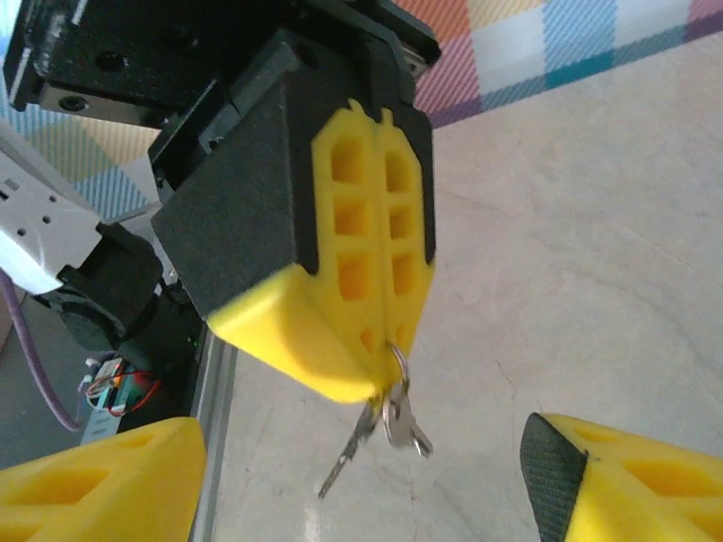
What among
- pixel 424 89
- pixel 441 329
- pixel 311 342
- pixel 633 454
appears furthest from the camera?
pixel 424 89

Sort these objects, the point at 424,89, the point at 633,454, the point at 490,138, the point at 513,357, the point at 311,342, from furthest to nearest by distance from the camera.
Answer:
the point at 424,89 → the point at 490,138 → the point at 513,357 → the point at 311,342 → the point at 633,454

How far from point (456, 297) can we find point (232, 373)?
0.718ft

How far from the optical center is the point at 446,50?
56.3 centimetres

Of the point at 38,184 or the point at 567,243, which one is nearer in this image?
the point at 38,184

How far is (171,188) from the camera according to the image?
12.0cm

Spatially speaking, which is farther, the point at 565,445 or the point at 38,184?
the point at 38,184

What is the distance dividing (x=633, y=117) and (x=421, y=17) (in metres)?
0.27

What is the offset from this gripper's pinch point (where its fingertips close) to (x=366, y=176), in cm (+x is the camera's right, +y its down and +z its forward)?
(0.1, -5.6, 0.4)

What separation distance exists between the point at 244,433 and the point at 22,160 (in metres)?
0.51

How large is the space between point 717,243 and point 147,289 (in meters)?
0.46

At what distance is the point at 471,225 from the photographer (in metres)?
0.43

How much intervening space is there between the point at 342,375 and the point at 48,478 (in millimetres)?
54

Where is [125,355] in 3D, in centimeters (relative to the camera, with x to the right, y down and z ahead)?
(-20.5, 7.4, 39.3)

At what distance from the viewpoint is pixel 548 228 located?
1.306 feet

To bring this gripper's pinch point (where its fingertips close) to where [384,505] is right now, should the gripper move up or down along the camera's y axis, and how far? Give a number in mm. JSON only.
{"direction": "down", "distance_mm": 120}

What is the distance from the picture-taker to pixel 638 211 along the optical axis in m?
0.38

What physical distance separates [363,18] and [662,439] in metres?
0.29

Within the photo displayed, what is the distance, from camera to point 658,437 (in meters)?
0.27

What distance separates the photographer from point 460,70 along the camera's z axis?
0.58 m

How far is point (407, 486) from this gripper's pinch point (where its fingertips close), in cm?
23.3

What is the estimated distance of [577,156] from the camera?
446mm

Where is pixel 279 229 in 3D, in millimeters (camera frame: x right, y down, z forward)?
(-14, -8, 84)

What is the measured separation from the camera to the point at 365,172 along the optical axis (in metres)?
0.10

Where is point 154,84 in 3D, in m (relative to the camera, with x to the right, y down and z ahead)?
(-0.046, -0.043, 0.100)

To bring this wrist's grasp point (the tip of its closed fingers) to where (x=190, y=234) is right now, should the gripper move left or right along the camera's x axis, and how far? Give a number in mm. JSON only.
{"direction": "left", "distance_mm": 40}

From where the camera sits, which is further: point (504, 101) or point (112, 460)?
point (504, 101)
